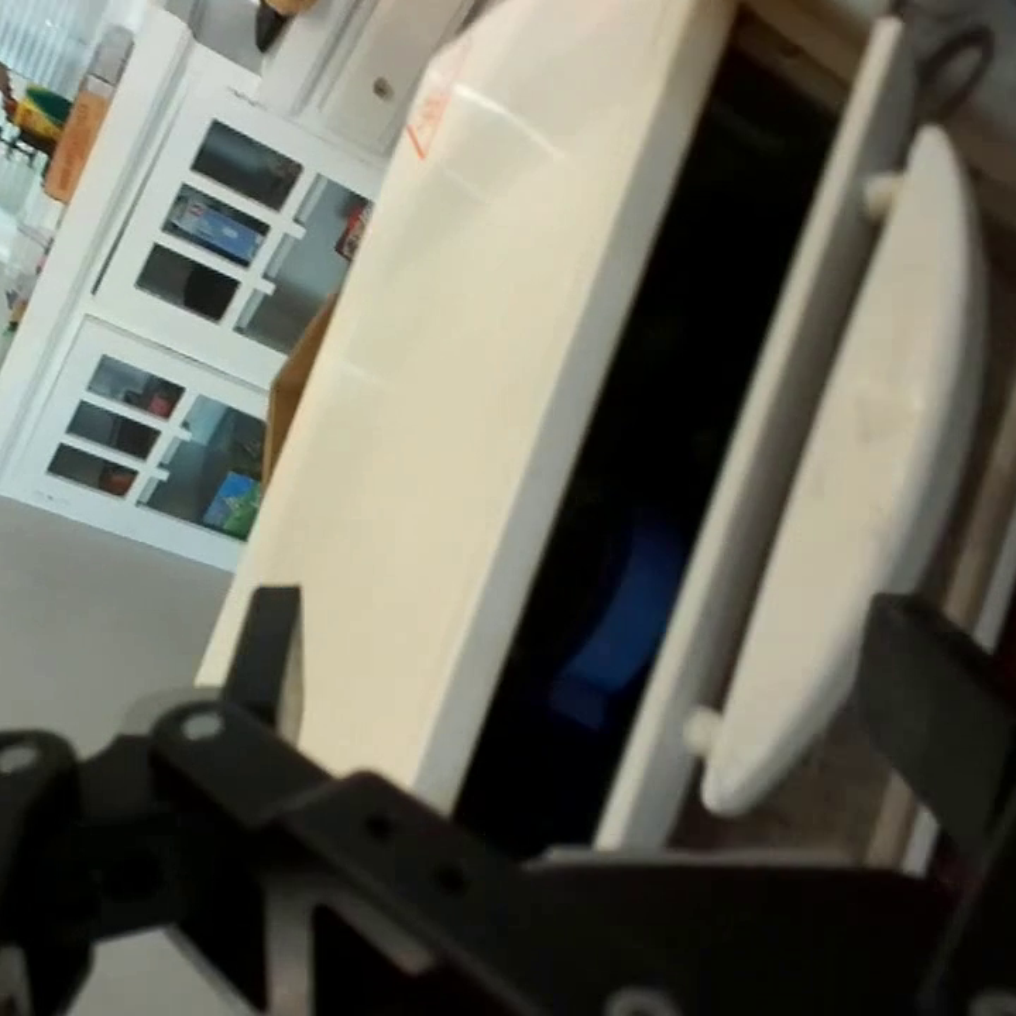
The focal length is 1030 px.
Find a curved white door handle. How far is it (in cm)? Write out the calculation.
Position in the image: (858, 466)
Edges: (775, 787), (972, 199)
Size in the image = √((972 − 775)² + (787 − 199)²) = 620 px
Physical size ≈ 12.1 cm
Distance from the camera = focal length × physical size / size in the image = 1030 × 12.1 / 620 = 20.1 cm
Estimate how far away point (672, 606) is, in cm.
37.3
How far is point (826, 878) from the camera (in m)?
0.094
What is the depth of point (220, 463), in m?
2.432
